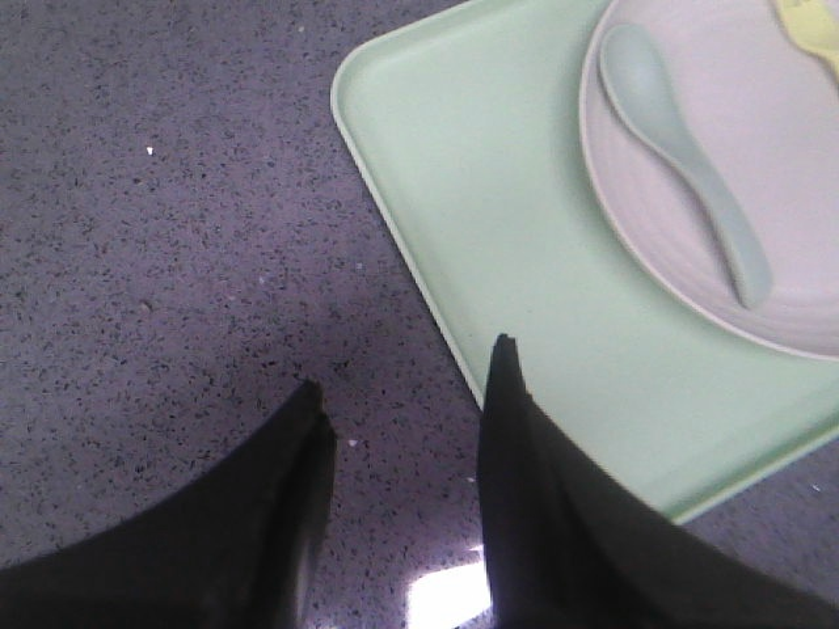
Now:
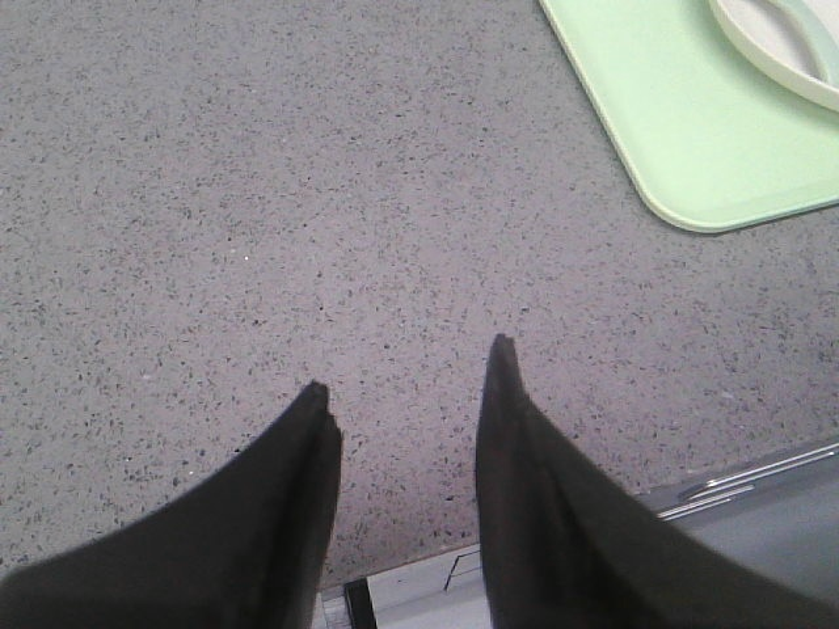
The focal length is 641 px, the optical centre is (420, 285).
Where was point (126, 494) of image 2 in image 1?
out of view
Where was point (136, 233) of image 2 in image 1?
out of view
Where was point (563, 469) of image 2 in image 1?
on the gripper
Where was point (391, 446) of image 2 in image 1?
out of view
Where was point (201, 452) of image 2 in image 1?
out of view
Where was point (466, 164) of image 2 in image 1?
hidden
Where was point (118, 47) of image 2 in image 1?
out of view
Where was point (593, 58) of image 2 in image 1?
[449, 278]
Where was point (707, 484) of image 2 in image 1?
out of view
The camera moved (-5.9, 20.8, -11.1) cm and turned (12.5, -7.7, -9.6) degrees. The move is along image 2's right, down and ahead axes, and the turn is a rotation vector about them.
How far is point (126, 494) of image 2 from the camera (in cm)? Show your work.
In image 1: out of view, so can't triangulate
Estimated depth ~ 28.6 cm
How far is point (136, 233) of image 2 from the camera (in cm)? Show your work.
In image 1: out of view, so can't triangulate
Estimated depth ~ 35.0 cm
